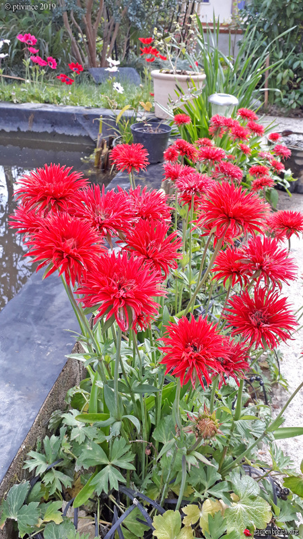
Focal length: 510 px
Operator: Tell me the width of the small black pot near column 152, row 139 in the real world.
Robot: I'd say 0.20 m.
Operator: Longest visible extent of the terracotta flower pot near column 170, row 86?
Robot: 0.32 m end to end.
Operator: Hey, which is nearer the camera, the small black pot near column 152, row 139 or the terracotta flower pot near column 170, row 86?
Robot: That would be the small black pot.
Operator: Next, the distance between the small black pot near column 152, row 139 and the terracotta flower pot near column 170, row 86.
Robot: About 0.74 m.
